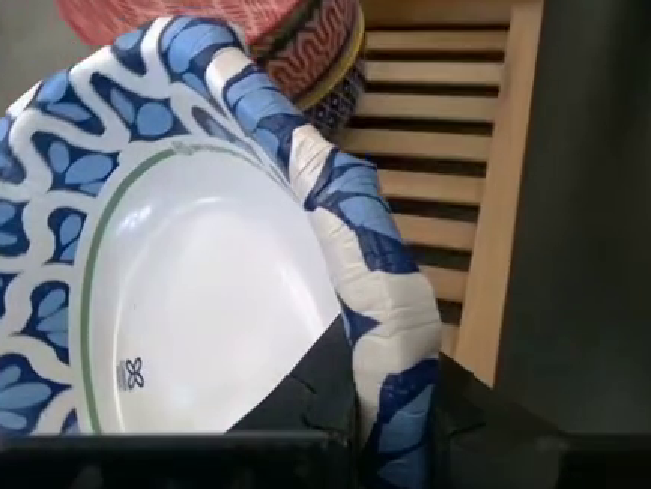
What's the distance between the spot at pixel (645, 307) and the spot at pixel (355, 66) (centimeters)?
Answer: I get 16.1 cm.
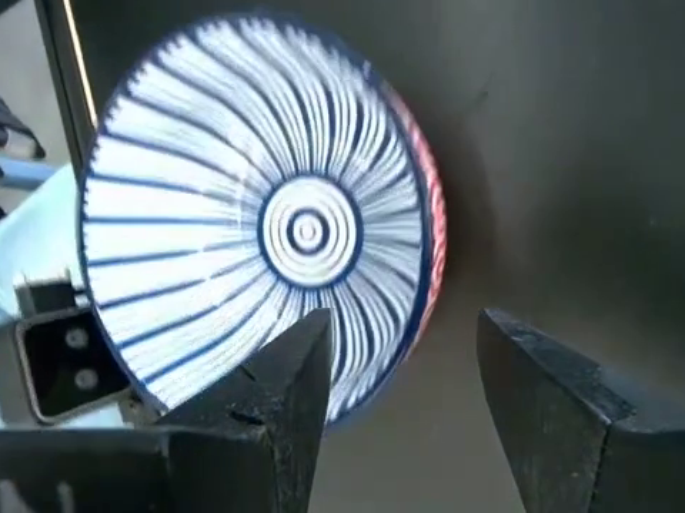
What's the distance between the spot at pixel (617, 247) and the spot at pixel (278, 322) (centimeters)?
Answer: I get 12.2 cm.
